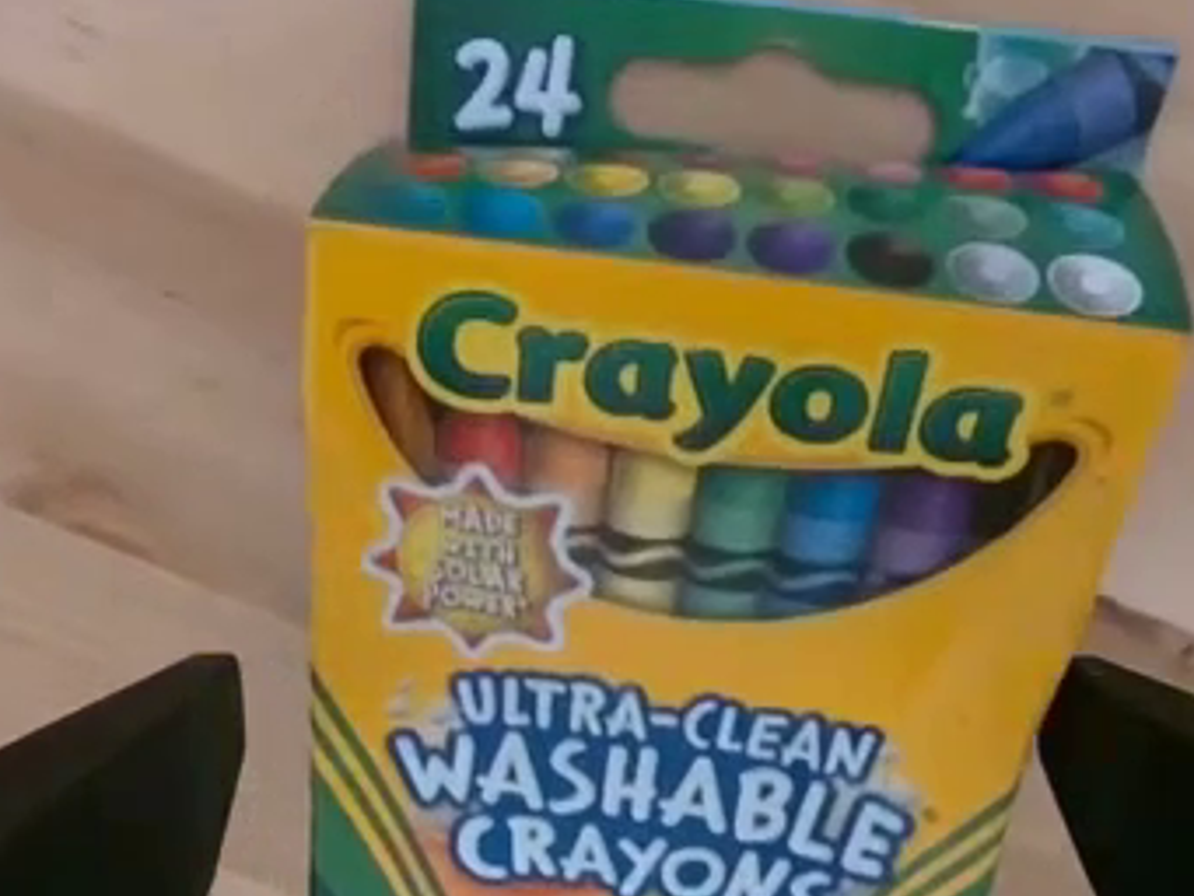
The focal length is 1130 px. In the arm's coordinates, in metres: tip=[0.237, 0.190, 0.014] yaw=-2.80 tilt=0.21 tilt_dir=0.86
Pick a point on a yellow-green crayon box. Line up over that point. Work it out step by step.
Yellow-green crayon box: pixel (733, 568)
Spot straight below the gripper: (680, 690)
Gap right in the image ~ 0.004 m
Gap up in the image ~ 0.019 m
Image right, in the arm's axes = (cos(yaw), sin(yaw)) = (cos(-2.80), sin(-2.80)) = (-0.942, -0.335)
Image up, in the arm's axes = (-sin(yaw), cos(yaw)) = (0.335, -0.942)
Move = gap right * image right + gap up * image up = 0.004 * (-0.942, -0.335) + 0.019 * (0.335, -0.942) = (0.003, -0.019) m
New position = tip + move = (0.237, 0.190) + (0.003, -0.019) = (0.240, 0.171) m
Distance to move = sqrt(0.003**2 + (-0.019)**2) = 0.019 m
Lined up to begin with (within 0.02 m)? 0.019 < 0.02, so yes
